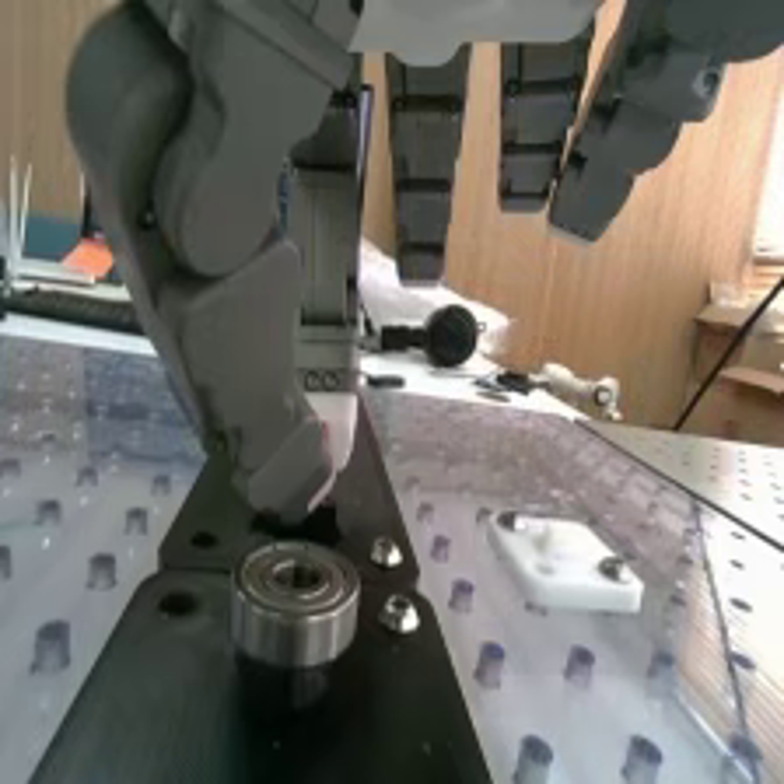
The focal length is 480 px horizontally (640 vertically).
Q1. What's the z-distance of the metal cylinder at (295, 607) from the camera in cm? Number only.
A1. 8.1

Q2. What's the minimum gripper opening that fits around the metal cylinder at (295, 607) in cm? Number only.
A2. 2.1

